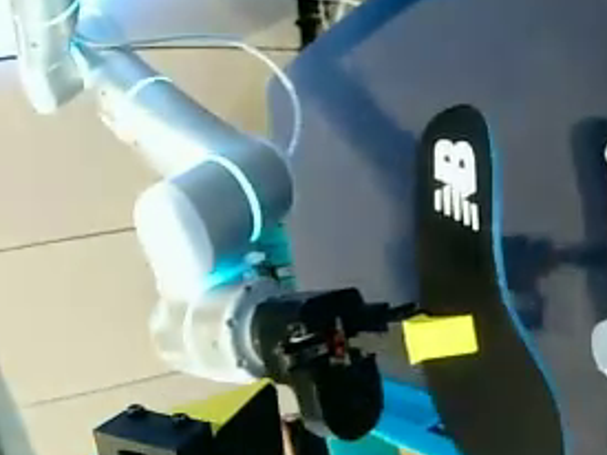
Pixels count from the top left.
Prompt: Camera-to-point at (133, 135) range, in centimeters?
Response: 53.4 cm

Prompt: What's the distance to the point at (363, 429) from the camera position, in centimeters?
Response: 33.6 cm

Prompt: Which of the two, the point at (186, 228) or the point at (363, 449), is further from the camera?
Response: the point at (363, 449)

